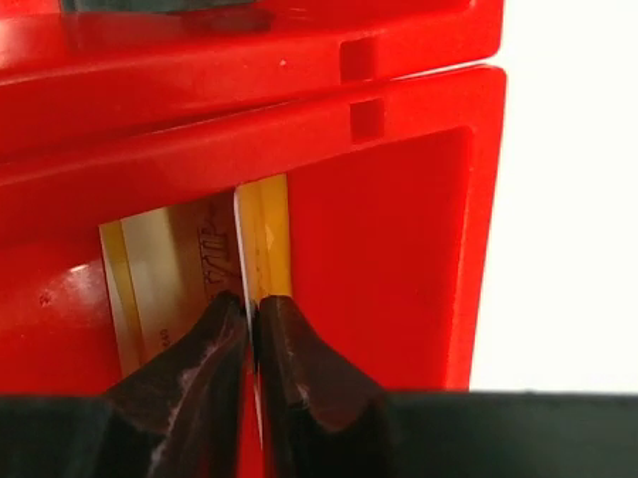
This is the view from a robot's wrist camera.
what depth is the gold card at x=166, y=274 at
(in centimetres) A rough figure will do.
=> 16 centimetres
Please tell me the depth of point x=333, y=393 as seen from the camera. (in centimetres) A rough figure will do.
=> 8 centimetres
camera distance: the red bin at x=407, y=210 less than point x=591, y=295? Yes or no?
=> yes
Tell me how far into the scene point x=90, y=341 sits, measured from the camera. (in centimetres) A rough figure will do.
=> 16 centimetres
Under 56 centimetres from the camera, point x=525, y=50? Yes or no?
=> yes
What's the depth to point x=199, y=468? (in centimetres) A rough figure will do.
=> 6 centimetres
